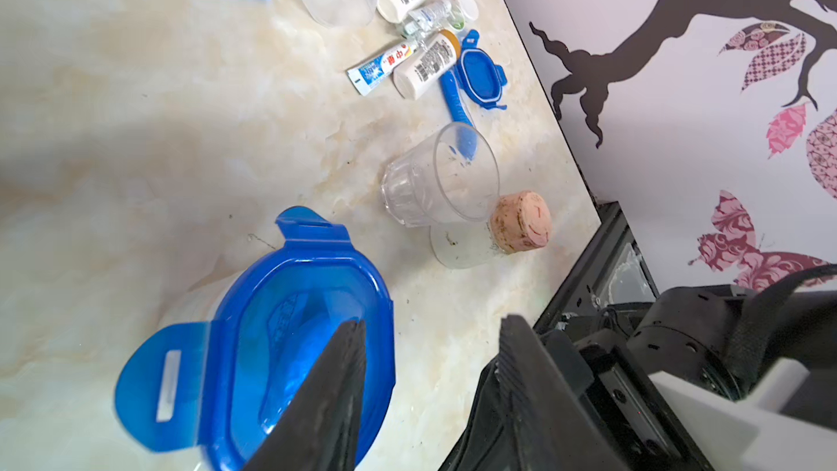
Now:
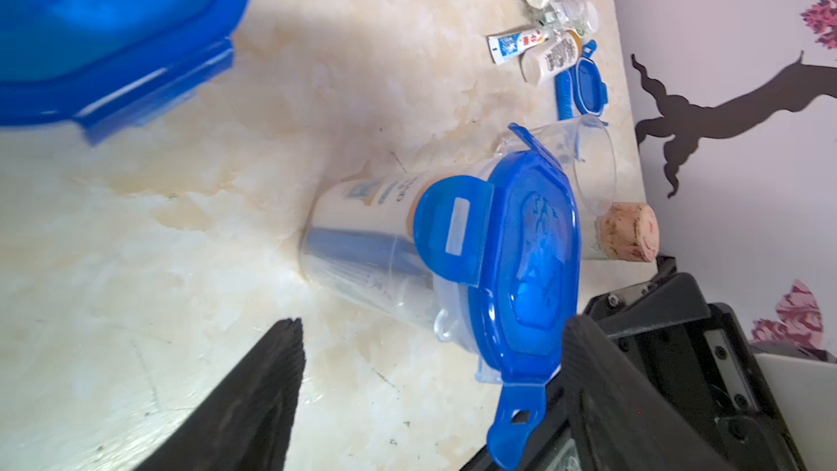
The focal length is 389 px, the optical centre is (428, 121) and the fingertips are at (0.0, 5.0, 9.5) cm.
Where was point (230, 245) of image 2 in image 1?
[54, 417]
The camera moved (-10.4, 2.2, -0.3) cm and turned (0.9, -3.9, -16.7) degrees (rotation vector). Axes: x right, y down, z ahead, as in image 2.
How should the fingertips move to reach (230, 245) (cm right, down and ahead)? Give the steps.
Same point in image 1: (54, 417)
Lens distortion: small
With the camera's turn undone = (54, 417) rotated by (-0.9, 3.9, 16.7) degrees = (34, 297)
Shift in x = 34 − 230 = -196 px
Pixels from centre = 34 − 428 = -394 px
Depth = (focal length × move right − pixels from centre × move ahead) ÷ shift = (389 × (-10.4) − (-394) × (-0.3)) ÷ (-196) = (-4045.6 − 118.2) ÷ (-196) = -4163.8 ÷ (-196) = 21.2 cm
Right of the camera ≈ -10.8 cm
Down from the camera ≈ 6.4 cm
Offset = (right, down, depth) − fingertips = (-10.8, 6.4, 21.2) − (0.0, 5.0, 9.5) = (-10.8, 1.4, 11.7) cm
Between the fingers? no
